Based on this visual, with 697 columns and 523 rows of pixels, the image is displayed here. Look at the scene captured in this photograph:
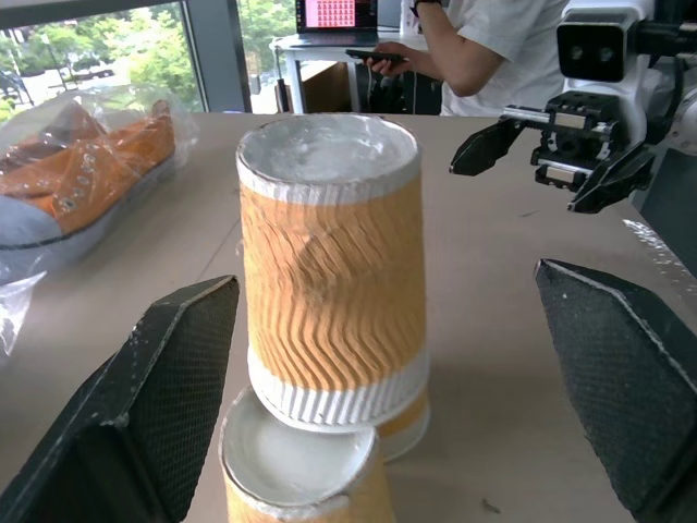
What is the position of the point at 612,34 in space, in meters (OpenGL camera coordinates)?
(0.144, 0.125, -0.232)

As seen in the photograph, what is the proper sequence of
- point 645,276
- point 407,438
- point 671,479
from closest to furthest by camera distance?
point 671,479 → point 407,438 → point 645,276

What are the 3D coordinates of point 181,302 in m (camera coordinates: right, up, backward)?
(-0.030, -0.007, -0.075)

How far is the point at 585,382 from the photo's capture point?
0.082 m

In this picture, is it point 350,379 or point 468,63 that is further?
point 468,63

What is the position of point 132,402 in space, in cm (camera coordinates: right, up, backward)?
(-3.0, -1.9, -5.8)

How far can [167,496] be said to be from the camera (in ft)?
0.211

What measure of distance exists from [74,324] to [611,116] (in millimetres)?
382

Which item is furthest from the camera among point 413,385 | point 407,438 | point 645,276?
point 645,276

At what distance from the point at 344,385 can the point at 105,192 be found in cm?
34.7

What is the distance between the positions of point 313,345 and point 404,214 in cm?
5.1

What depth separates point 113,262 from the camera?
0.370 meters

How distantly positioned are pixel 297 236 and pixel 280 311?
0.027 meters

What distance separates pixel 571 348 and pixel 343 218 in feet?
0.215

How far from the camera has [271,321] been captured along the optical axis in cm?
14.0

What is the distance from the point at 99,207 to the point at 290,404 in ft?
1.062

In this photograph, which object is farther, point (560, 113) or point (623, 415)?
point (560, 113)

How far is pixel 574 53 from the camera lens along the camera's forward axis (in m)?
0.252

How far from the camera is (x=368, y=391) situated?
14.7cm

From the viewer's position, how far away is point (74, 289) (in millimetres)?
341

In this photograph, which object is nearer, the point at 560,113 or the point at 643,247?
the point at 560,113

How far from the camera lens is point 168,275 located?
353 mm

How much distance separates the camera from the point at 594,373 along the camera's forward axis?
0.257 feet
